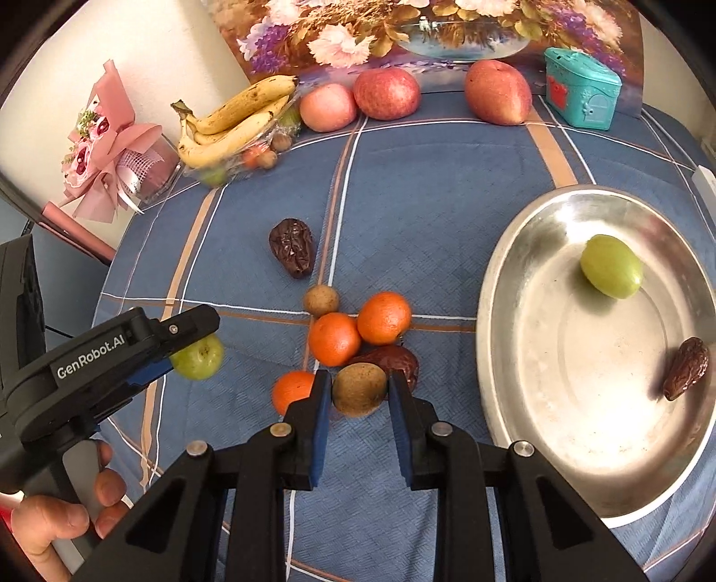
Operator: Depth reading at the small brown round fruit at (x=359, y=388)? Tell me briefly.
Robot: The camera is separated from the small brown round fruit at (x=359, y=388) by 11 cm.
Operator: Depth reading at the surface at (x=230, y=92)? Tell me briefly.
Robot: The camera is separated from the surface at (x=230, y=92) by 35 cm.
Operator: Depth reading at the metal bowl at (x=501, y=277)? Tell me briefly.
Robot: The camera is separated from the metal bowl at (x=501, y=277) by 15 cm.
